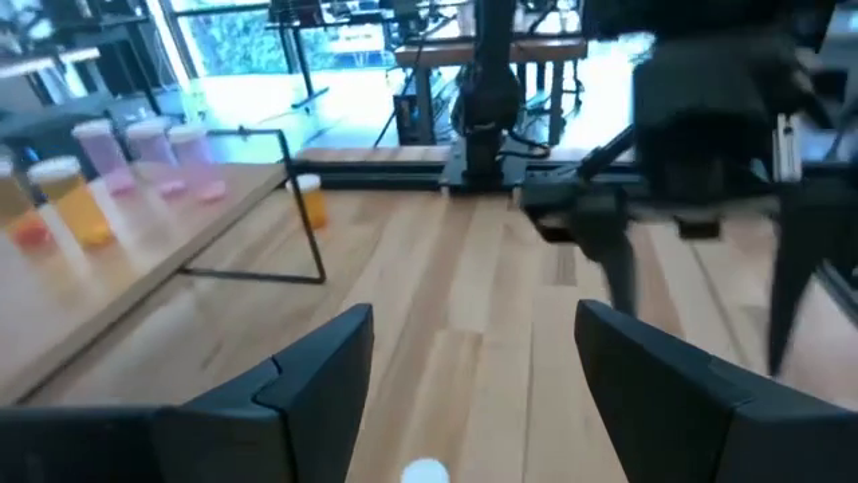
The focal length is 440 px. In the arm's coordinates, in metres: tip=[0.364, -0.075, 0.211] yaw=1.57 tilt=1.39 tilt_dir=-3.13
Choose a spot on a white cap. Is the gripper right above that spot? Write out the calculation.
White cap: pixel (58, 168)
Spot straight below the gripper: below the image
Gap right in the image ≈ -0.262 m
Gap up in the image ≈ 0.188 m
Image right, in the arm's axes = (cos(yaw), sin(yaw)) = (cos(1.57), sin(1.57)) = (0.001, 1.000)
Image up, in the arm's axes = (-sin(yaw), cos(yaw)) = (-1.000, 0.001)
Move = gap right * image right + gap up * image up = -0.262 * (0.001, 1.000) + 0.188 * (-1.000, 0.001) = (-0.188, -0.262) m
Target = tip + move = (0.364, -0.075) + (-0.188, -0.262) = (0.176, -0.337) m
Length of the move = sqrt((-0.188)^2 + (-0.262)^2) = 0.322 m
Lined up (within 0.02 m)? 0.322 >= 0.02, so no
